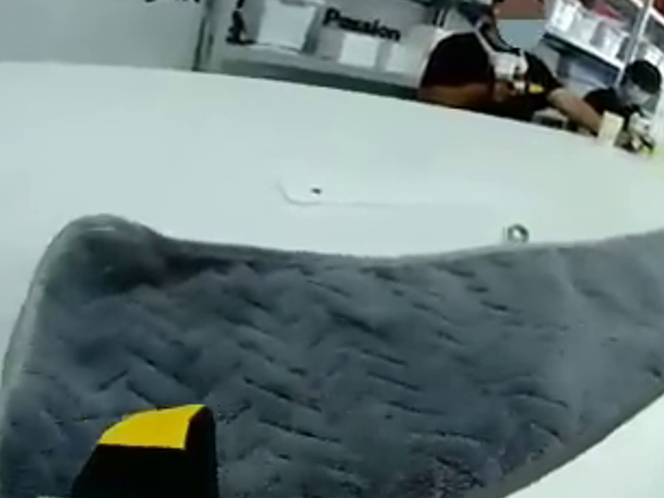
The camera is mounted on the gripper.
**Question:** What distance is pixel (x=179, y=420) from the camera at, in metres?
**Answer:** 0.10m

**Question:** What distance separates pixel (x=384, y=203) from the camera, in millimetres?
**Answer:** 412mm

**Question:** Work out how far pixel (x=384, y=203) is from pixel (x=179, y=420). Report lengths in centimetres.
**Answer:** 33cm

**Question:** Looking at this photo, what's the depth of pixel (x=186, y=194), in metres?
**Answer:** 0.35m

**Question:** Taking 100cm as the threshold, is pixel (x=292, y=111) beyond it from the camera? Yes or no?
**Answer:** No

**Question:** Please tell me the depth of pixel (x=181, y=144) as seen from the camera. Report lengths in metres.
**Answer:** 0.45m

